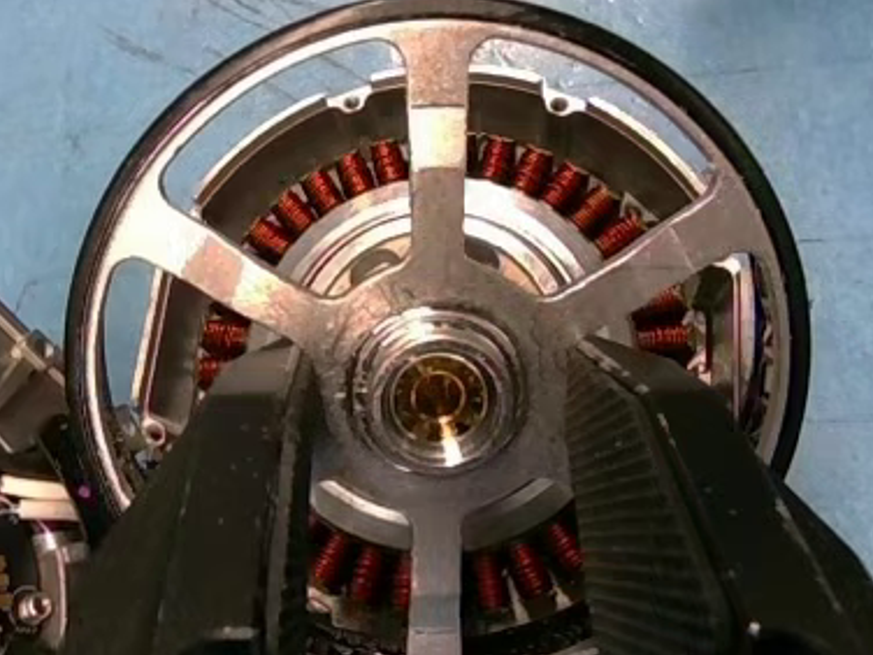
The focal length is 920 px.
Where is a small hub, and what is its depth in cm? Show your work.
Pixel: (437, 382)
Edges: (354, 391), (521, 391)
Apparent size = 521 - 354 = 167 px
True size: about 1.9 cm
Depth = focal length * true size / apparent size = 920 * 1.9 / 167 = 10.5 cm
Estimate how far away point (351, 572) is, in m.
0.122
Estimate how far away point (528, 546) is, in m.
0.120
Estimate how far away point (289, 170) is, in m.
0.157
